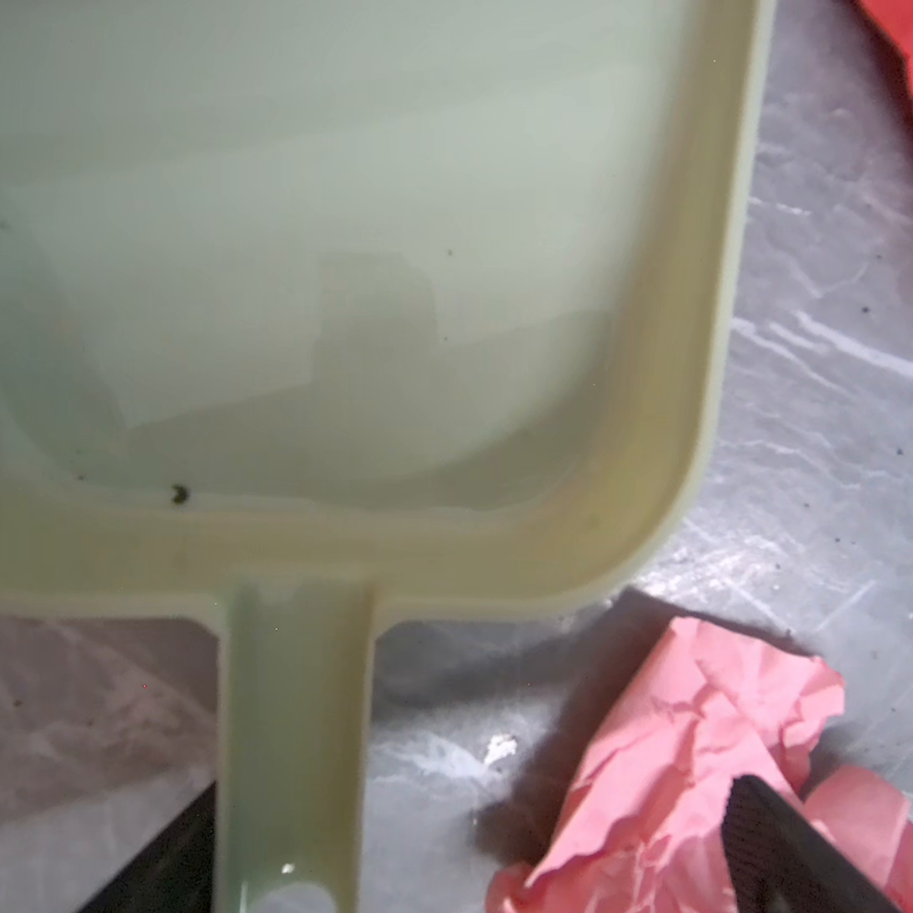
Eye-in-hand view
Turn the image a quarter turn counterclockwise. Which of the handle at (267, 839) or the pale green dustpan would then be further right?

The handle

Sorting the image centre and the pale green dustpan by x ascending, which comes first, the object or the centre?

The object

